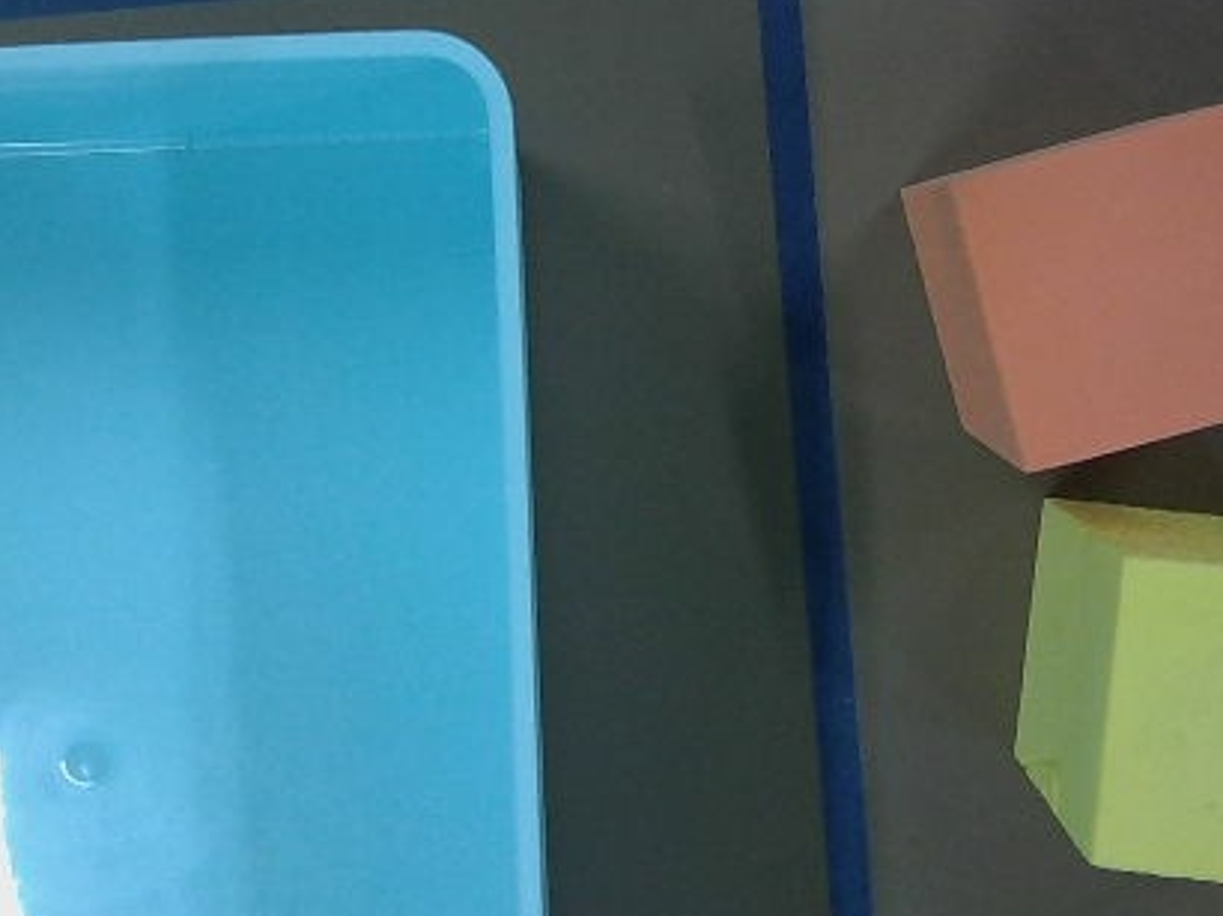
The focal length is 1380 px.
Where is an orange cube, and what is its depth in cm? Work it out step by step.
Location: (1114, 275)
Opposite edges: (1078, 140), (1157, 440)
Apparent span = √((1157 − 1078)² + (440 − 140)²) = 310 px
Actual span ≈ 6.2 cm
Depth = focal length × actual span ÷ apparent span = 1380 × 6.2 ÷ 310 = 27.6 cm
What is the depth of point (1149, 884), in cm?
33.8
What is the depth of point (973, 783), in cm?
33.8
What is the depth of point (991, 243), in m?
0.274
